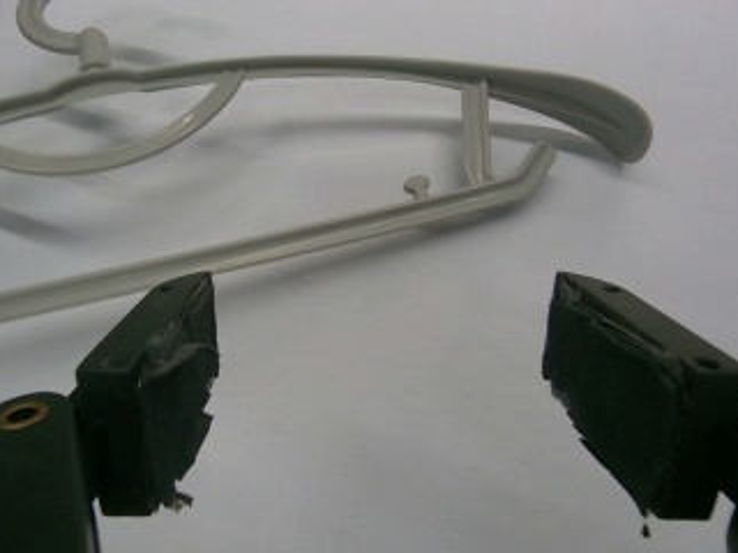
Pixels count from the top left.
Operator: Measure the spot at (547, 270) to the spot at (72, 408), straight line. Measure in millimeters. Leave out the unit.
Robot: 171
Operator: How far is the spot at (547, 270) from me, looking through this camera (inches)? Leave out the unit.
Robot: 7.7
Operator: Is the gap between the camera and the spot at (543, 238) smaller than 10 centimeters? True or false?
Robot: False.
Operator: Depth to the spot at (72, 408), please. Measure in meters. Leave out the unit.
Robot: 0.064
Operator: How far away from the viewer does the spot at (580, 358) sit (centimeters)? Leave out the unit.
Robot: 8.8
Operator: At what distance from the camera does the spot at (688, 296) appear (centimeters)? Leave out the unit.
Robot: 19.0
